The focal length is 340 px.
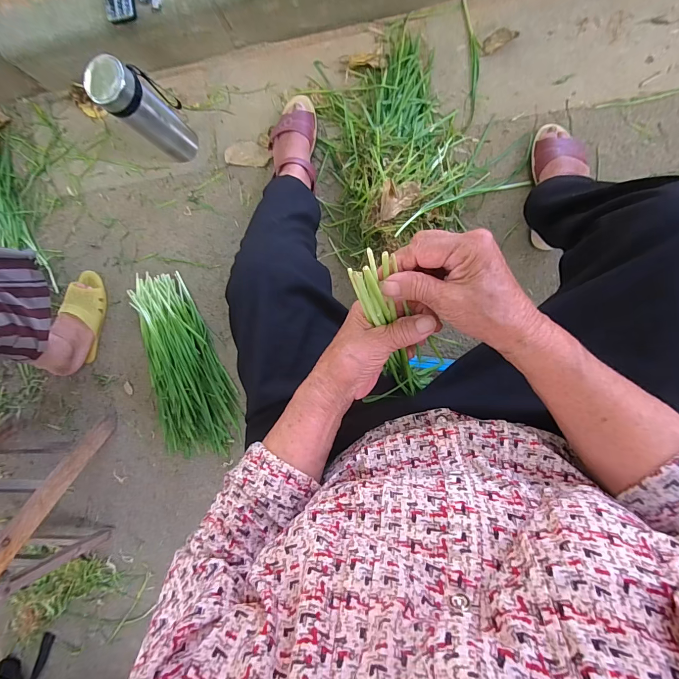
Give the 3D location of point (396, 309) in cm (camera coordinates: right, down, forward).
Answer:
(5.3, -2.8, 31.8)

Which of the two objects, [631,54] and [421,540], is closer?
[421,540]

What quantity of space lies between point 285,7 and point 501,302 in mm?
832

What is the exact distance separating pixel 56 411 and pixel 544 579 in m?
1.169

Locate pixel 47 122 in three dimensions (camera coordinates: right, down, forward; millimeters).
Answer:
(-771, -574, 911)

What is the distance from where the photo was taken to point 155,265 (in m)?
0.875

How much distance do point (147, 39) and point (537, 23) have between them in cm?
82.0

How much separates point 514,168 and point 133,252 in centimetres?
92.8

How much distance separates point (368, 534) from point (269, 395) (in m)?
0.204

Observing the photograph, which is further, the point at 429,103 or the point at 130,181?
the point at 130,181

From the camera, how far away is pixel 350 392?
0.318 meters

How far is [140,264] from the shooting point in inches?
34.93

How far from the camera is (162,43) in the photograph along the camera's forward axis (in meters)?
0.756

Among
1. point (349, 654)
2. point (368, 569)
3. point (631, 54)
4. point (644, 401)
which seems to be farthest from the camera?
point (631, 54)

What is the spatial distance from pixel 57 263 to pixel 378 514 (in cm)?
108.9

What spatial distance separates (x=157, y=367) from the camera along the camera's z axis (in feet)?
2.725

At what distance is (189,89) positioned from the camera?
84.0cm

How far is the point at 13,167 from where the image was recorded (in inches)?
36.58

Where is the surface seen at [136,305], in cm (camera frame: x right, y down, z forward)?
(-49.5, -8.4, 84.0)

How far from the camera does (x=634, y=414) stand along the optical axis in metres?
0.236

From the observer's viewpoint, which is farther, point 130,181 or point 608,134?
point 130,181

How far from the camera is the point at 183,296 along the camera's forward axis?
0.858 m

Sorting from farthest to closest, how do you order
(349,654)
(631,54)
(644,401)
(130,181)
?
1. (130,181)
2. (631,54)
3. (644,401)
4. (349,654)
